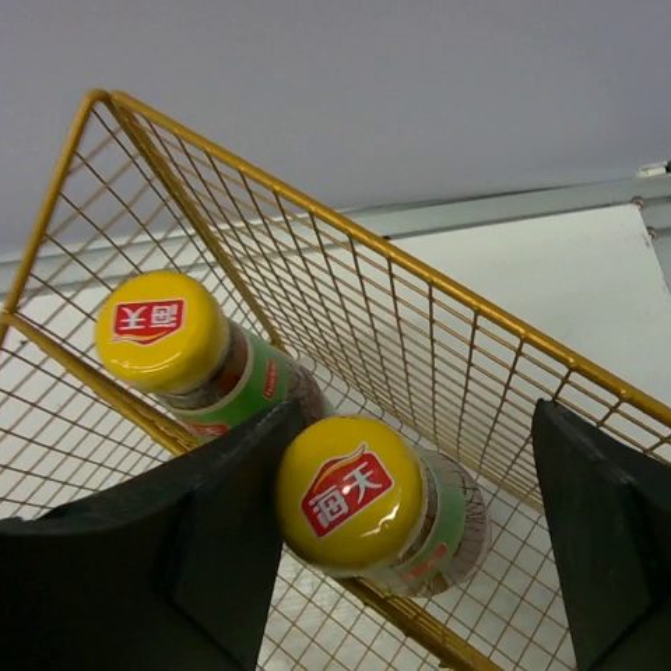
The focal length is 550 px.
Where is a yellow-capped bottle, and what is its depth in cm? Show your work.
Pixel: (378, 509)
Edge pixels: (349, 575), (413, 447)
Size in pixels = √((413 − 349)² + (575 − 447)²) = 143 px
Real size ≈ 2.9 cm
Depth = focal length × real size ÷ size in pixels = 550 × 2.9 ÷ 143 = 11.2 cm
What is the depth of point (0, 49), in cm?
28.4
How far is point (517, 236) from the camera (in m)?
0.413
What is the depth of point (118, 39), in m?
0.288
